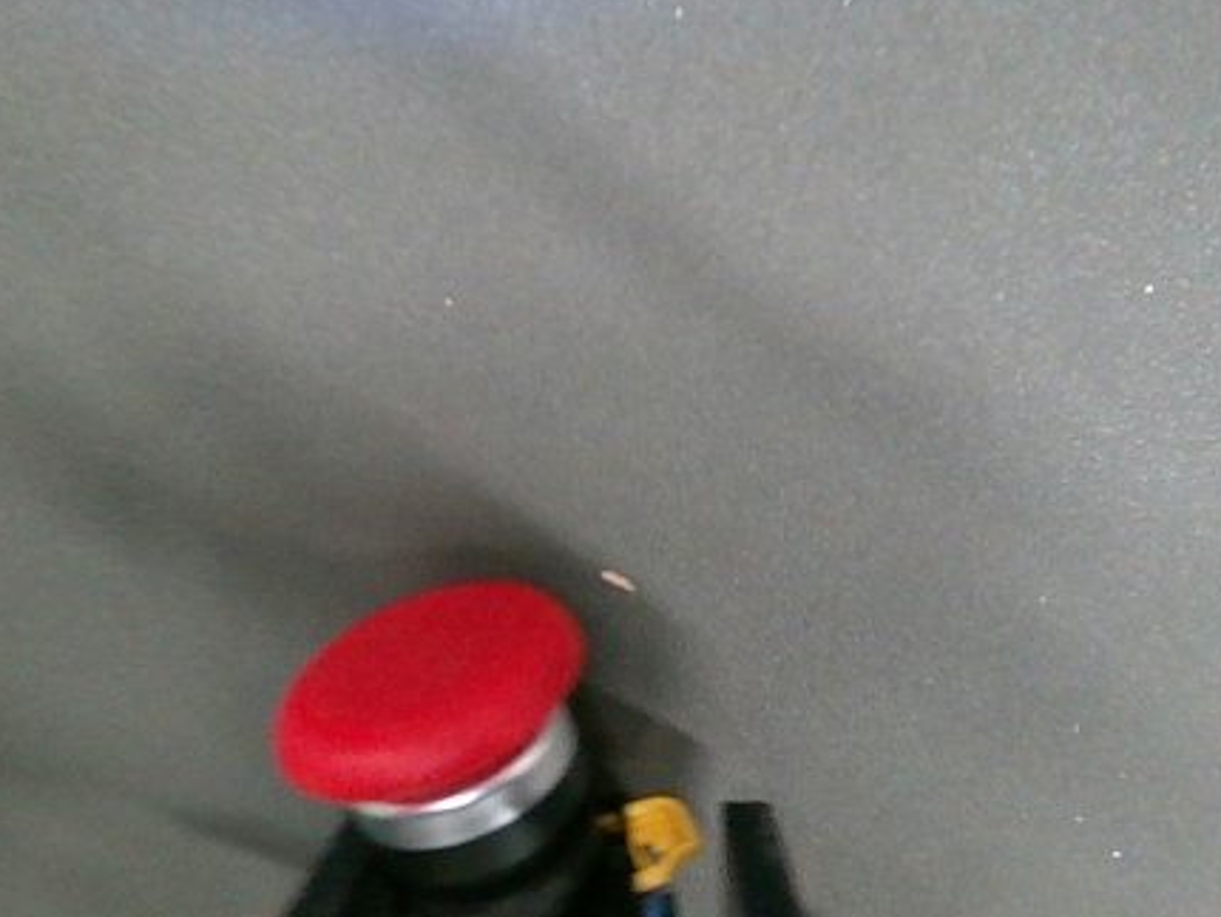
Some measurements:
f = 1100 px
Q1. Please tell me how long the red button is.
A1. 39 millimeters.

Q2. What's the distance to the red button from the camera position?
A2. 129 millimeters.

